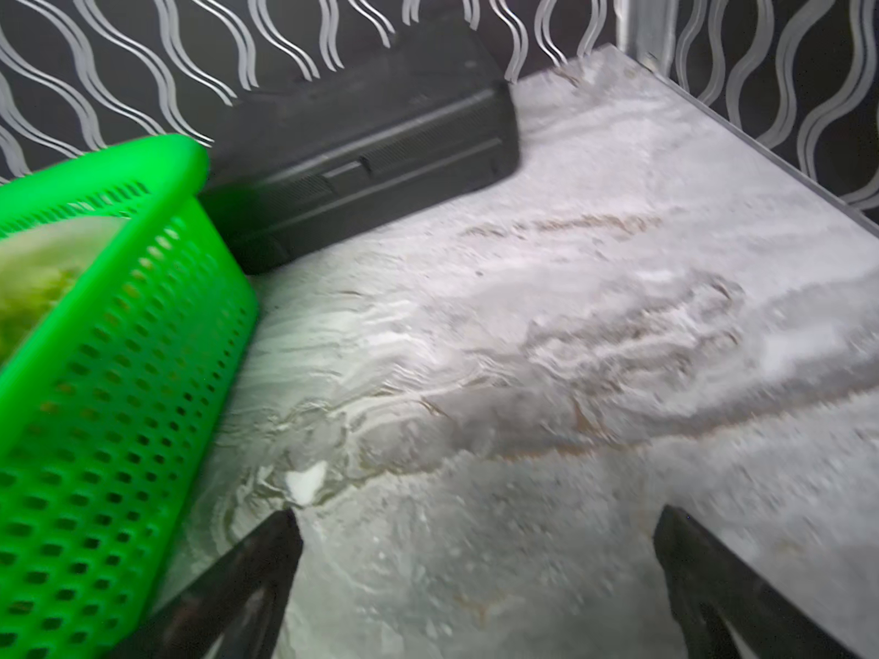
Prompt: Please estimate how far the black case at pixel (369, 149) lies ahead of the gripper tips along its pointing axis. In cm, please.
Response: 19.4

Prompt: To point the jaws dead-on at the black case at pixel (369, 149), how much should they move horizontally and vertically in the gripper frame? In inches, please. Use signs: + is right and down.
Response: -2.9, -3.0

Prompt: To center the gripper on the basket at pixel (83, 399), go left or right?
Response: left

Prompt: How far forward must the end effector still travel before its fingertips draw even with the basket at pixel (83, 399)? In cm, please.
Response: 4.6

